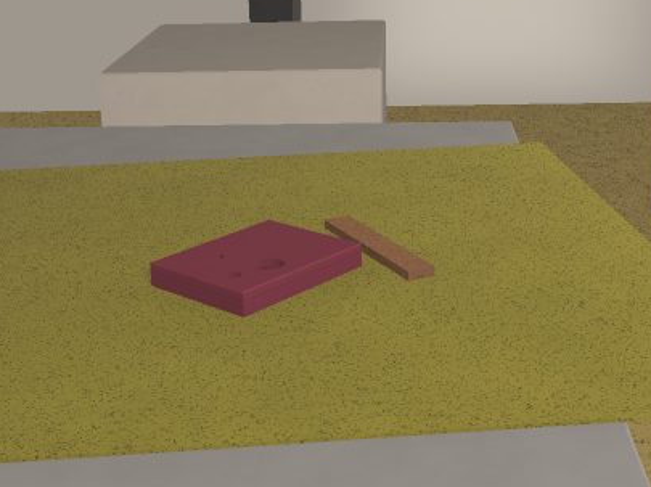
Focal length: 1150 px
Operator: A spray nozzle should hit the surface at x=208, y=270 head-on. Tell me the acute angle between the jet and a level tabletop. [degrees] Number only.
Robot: 87
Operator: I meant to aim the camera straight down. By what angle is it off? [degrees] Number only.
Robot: 71
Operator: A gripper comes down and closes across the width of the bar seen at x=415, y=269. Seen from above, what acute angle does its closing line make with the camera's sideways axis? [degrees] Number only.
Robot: 25
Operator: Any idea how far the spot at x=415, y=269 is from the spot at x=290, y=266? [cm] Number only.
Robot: 7
